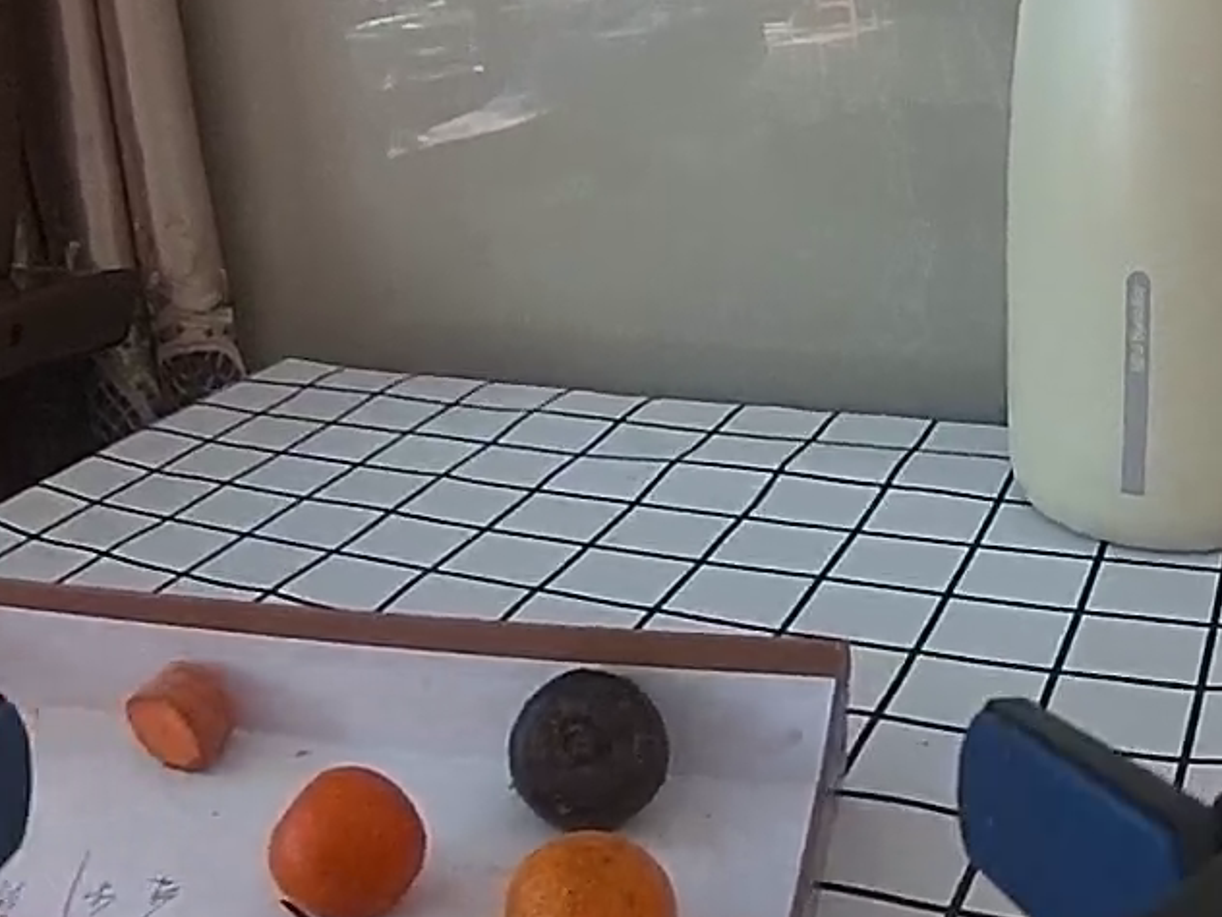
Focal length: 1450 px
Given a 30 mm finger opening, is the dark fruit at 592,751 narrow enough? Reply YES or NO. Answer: NO
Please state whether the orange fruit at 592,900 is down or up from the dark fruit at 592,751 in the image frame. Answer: Down
